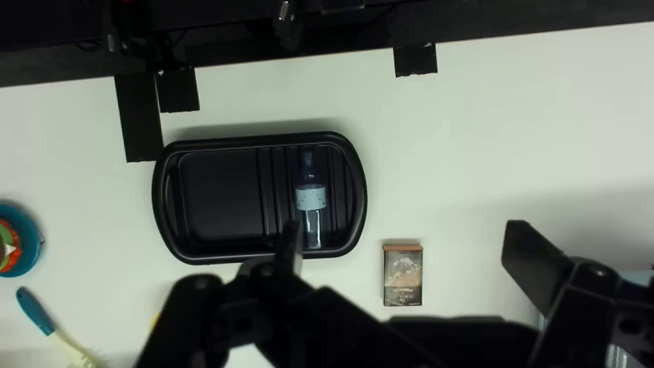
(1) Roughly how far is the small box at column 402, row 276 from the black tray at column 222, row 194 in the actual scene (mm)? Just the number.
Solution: 251
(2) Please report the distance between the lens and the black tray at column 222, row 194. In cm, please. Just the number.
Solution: 47.6
